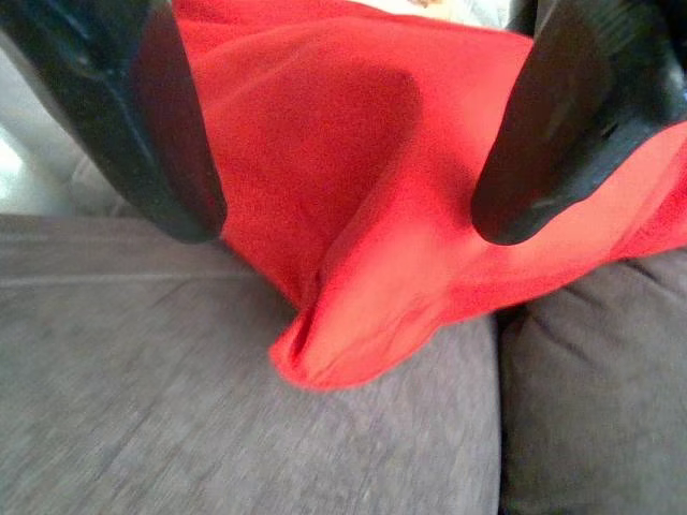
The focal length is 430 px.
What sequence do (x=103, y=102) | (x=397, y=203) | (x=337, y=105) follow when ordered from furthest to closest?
(x=337, y=105)
(x=397, y=203)
(x=103, y=102)

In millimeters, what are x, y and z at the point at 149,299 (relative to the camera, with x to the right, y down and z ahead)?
(-65, 14, 140)

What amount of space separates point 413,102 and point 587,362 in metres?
0.190

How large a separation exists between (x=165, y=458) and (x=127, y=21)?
11.1 cm

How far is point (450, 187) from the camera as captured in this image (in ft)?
0.331

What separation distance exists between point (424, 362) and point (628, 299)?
4.69 inches

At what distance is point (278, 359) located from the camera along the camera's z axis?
0.106 m

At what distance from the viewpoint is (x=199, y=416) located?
129mm

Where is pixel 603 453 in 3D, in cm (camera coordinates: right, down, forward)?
(13.4, 10.3, 22.2)

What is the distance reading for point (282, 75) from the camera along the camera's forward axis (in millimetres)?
137

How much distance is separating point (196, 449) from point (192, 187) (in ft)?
0.278

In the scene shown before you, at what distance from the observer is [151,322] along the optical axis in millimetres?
136

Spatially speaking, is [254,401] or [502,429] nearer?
[254,401]

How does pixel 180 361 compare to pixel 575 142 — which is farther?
pixel 180 361

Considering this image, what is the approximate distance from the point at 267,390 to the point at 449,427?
112mm

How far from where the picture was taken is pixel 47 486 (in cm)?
10.2

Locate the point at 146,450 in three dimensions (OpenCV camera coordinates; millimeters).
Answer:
(-55, 53, 117)

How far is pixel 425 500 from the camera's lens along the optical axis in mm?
193

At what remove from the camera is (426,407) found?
202 mm

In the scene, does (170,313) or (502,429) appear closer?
(170,313)

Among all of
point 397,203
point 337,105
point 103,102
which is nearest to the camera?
point 103,102

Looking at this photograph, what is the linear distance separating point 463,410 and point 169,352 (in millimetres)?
158

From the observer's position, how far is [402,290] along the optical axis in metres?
0.108
